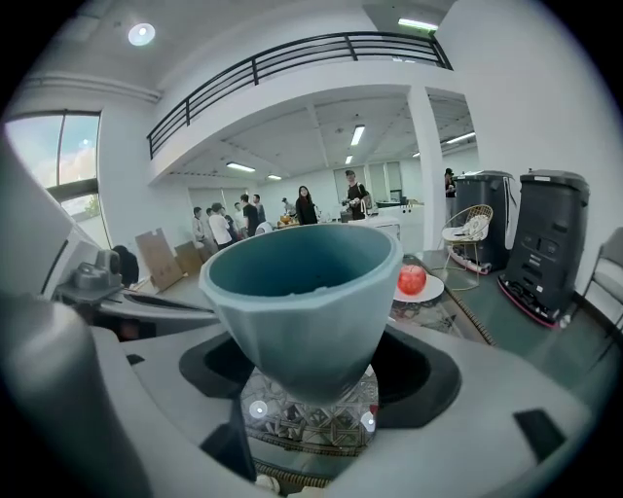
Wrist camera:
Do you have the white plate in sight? Yes.
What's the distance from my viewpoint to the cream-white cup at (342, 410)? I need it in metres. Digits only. Not in frame.
